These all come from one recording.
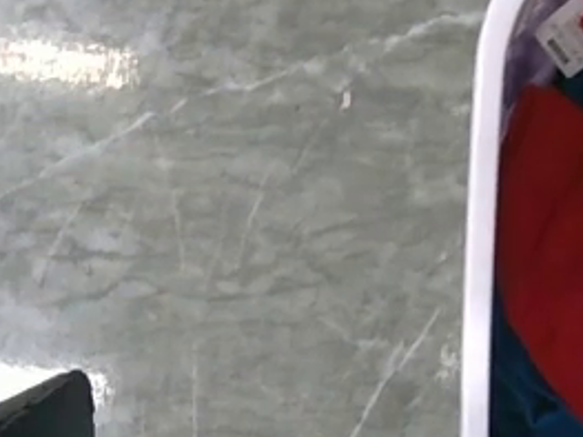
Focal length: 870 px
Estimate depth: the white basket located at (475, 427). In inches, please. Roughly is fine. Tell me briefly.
Depth: 12 in.

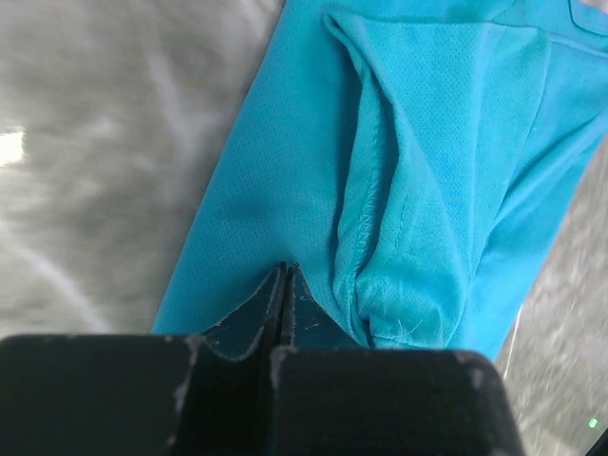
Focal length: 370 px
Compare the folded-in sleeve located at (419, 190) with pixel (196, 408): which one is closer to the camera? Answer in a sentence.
Pretty sure it's pixel (196, 408).

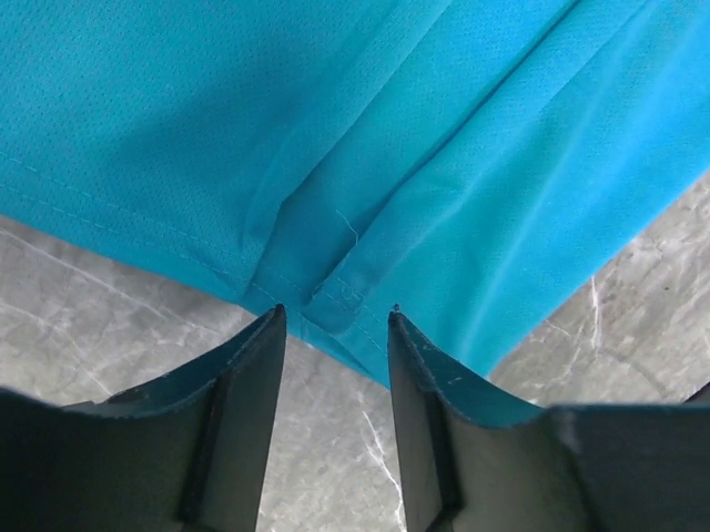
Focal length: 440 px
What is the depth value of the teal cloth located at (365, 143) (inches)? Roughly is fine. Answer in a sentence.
That's 6 in.

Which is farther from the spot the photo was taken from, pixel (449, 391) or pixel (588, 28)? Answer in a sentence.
Pixel (588, 28) sits farther back.

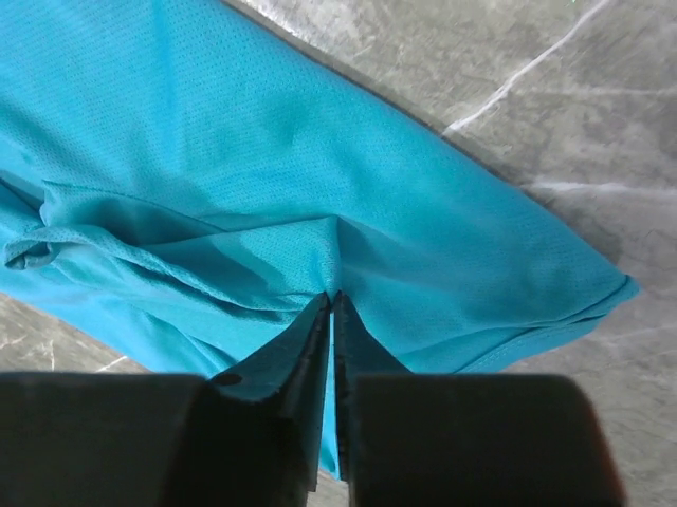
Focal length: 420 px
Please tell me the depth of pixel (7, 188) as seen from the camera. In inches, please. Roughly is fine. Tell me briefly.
Looks like 8 in.

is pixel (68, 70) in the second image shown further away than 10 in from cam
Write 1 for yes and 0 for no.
0

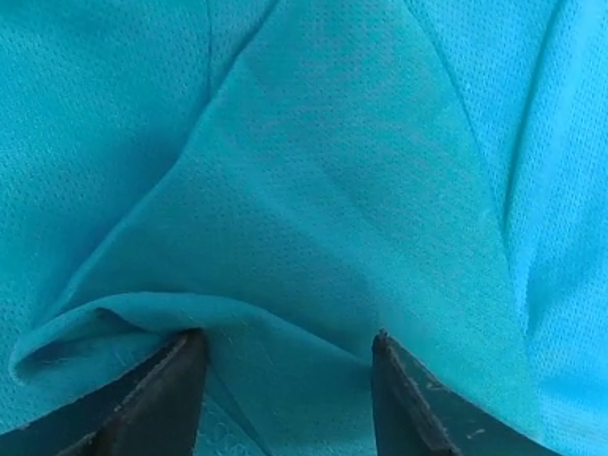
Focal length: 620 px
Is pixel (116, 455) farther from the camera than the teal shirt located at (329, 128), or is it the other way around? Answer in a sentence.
The teal shirt located at (329, 128) is the farther one.

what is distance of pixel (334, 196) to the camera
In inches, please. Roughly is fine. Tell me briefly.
Approximately 6 in.

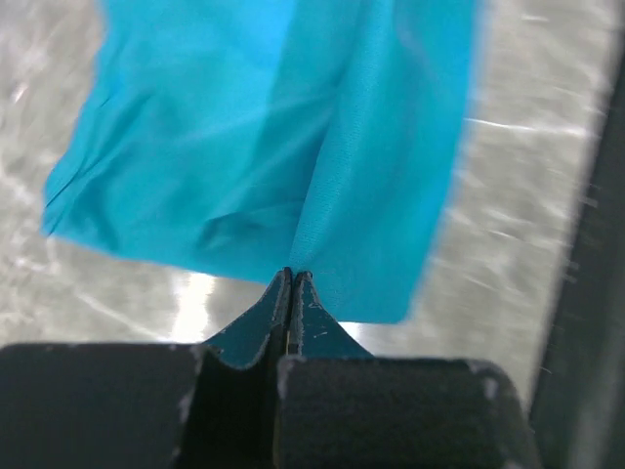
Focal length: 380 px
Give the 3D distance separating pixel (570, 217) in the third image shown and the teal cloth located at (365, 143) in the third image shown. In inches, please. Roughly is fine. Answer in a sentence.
They're about 4 in apart.

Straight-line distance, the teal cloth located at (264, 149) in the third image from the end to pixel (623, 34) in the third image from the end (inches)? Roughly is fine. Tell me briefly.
Somewhere around 4 in.

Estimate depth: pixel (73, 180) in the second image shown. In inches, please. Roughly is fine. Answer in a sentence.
It's roughly 4 in from the lens.

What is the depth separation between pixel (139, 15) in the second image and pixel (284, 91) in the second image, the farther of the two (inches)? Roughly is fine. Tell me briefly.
1 in more distance.

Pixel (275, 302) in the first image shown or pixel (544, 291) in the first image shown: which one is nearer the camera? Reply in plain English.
Pixel (544, 291) in the first image shown, by the look of it.

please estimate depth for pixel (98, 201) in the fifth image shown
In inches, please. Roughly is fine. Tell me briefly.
Somewhere near 5 in.

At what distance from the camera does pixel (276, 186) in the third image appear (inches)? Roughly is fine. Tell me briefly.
About 5 in.

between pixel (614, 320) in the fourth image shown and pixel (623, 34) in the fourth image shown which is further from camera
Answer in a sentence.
Pixel (614, 320) in the fourth image shown is deeper.

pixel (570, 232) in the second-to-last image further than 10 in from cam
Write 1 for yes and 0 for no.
0

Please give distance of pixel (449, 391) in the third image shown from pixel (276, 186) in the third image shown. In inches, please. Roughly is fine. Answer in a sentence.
That's roughly 3 in.

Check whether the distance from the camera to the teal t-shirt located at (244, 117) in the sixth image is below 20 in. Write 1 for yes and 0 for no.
1

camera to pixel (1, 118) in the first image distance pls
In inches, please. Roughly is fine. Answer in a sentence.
It's 15 in away.

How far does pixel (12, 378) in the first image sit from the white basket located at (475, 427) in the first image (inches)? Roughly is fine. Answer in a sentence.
They're about 8 in apart.

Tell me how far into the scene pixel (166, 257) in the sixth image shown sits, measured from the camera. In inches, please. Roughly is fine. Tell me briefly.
Somewhere near 10 in.

